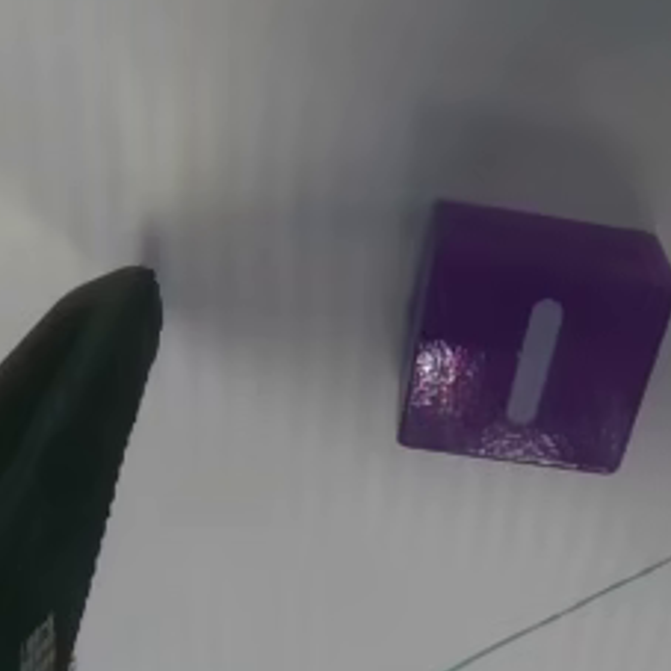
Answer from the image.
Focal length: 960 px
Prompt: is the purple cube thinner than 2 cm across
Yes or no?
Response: no

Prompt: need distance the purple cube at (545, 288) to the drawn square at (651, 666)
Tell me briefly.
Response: It's about 8.7 cm.

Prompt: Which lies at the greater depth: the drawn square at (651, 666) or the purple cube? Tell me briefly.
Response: Farther: the drawn square

